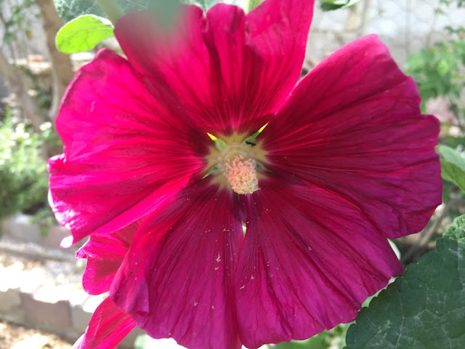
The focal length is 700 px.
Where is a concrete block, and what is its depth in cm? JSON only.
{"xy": [48, 309], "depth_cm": 137.8}
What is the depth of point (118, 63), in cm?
28.9
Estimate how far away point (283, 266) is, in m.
0.350
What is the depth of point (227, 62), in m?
0.300
